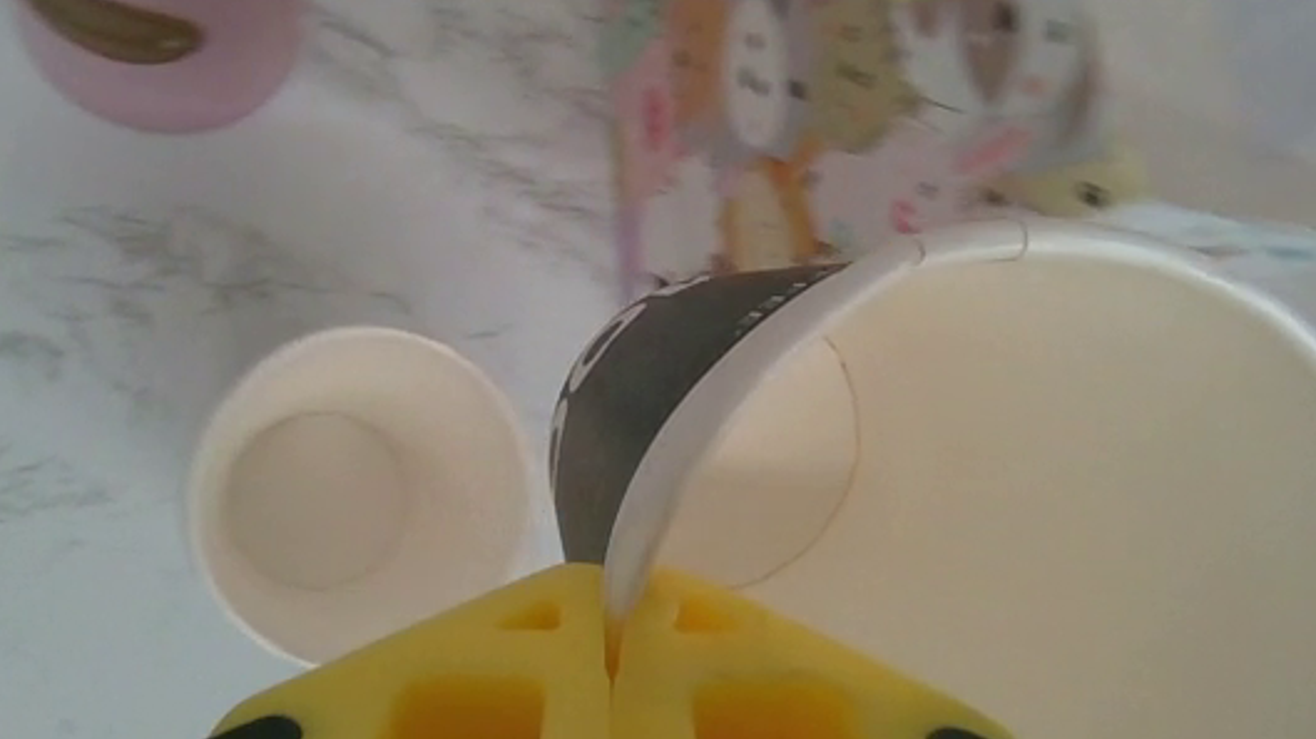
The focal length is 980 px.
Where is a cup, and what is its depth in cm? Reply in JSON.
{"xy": [364, 471], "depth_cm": 35.1}
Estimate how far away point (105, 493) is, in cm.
35.1
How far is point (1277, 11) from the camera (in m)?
0.260
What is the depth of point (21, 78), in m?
0.366
